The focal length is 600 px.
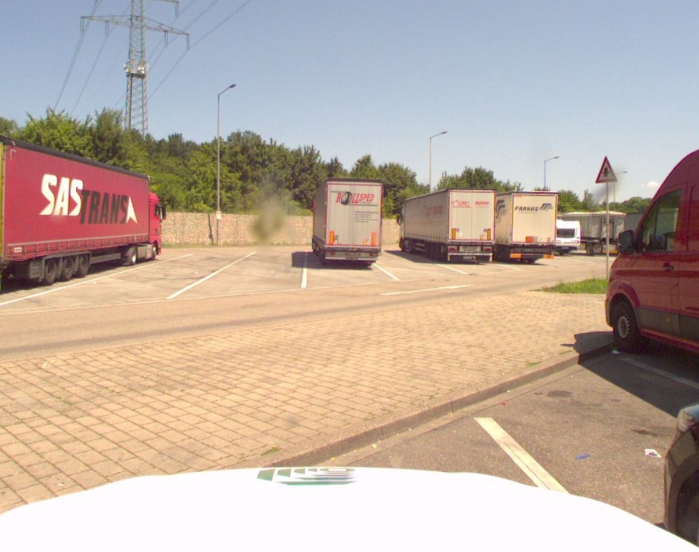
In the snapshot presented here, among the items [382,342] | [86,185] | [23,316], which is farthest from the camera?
[86,185]

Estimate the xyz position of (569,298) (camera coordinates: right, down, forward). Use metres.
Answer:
(4.83, 0.46, 14.05)

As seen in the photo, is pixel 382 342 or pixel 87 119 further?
pixel 87 119

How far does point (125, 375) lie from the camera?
595 centimetres

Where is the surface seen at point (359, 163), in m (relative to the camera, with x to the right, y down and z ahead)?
(0.82, -13.08, 70.61)

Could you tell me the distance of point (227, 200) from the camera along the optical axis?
51.3m

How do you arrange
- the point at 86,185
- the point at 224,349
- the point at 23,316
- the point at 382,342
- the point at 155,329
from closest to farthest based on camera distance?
the point at 224,349
the point at 382,342
the point at 155,329
the point at 23,316
the point at 86,185

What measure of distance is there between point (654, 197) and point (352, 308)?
6.67 meters

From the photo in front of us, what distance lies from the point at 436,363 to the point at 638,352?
3089mm

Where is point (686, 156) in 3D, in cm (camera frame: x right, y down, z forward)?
(375, -135, 710)

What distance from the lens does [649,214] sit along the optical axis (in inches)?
307

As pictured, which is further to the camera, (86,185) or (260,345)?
(86,185)

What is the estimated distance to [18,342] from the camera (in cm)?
854

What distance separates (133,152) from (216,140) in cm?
1256

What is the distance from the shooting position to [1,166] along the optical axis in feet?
46.2

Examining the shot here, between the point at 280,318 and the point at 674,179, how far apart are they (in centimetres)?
660

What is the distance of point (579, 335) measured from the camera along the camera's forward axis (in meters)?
9.18

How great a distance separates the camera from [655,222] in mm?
7677

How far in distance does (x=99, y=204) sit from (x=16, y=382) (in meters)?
16.8

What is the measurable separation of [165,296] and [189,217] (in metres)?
32.1

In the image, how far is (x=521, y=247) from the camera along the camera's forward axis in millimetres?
37321

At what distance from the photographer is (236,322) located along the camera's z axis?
1058 centimetres

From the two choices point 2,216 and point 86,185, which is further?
point 86,185
